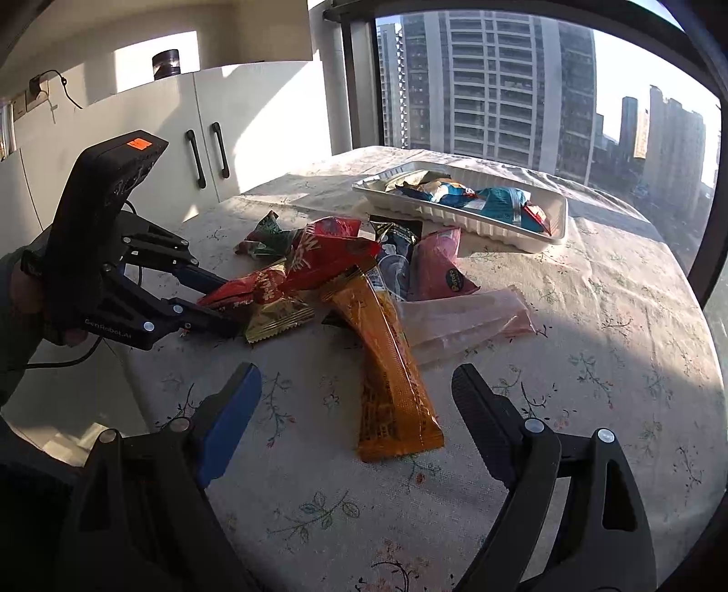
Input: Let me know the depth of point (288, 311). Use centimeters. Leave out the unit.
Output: 19.7
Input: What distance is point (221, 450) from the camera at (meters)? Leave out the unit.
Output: 0.068
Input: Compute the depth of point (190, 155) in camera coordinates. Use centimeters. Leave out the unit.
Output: 45.3
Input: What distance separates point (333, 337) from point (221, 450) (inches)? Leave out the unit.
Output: 4.9
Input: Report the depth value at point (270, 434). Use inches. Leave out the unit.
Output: 5.3
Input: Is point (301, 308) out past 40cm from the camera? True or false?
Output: False
